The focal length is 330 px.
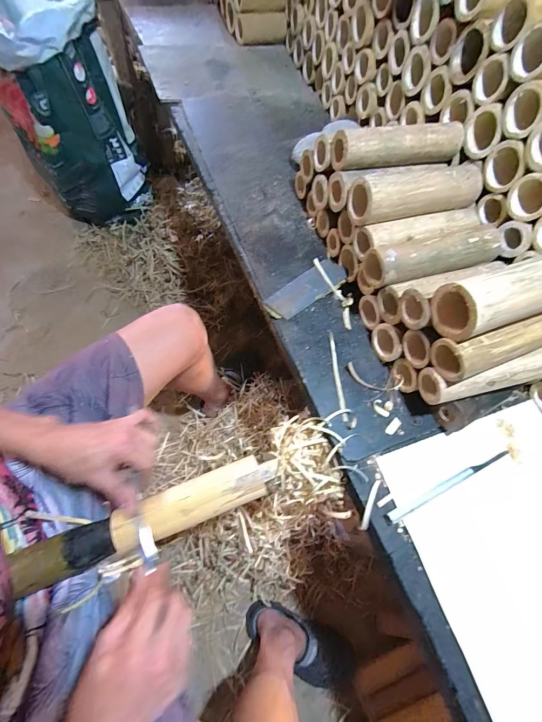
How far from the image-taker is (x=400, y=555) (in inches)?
14.41

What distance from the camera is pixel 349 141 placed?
0.416m

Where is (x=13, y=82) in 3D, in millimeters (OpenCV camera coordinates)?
(-633, -685, 803)

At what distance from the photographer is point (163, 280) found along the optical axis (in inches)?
43.16

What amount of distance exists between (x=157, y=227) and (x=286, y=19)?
2.026 ft

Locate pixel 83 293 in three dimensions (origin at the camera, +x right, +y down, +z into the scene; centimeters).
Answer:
(-65.0, -23.5, 113.0)

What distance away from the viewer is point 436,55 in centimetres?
46.8

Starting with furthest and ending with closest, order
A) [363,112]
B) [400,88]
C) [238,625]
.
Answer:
1. [238,625]
2. [363,112]
3. [400,88]

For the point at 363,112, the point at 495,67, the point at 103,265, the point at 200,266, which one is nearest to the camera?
the point at 495,67

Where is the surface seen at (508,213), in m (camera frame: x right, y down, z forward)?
(0.312, -0.194, 0.429)

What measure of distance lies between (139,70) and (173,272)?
60.0 cm

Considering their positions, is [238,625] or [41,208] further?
[41,208]

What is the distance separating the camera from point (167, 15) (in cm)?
83.8

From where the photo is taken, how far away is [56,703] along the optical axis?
34.0cm

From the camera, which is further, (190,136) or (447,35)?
(190,136)

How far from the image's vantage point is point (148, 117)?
107.1 centimetres

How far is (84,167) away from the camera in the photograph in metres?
0.929

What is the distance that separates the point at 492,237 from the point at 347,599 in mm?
877

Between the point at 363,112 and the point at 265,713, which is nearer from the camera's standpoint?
the point at 265,713

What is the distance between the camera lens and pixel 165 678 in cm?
28.8

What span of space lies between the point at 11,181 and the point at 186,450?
4.193 ft

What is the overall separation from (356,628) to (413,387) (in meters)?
0.739

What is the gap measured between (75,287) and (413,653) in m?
1.443
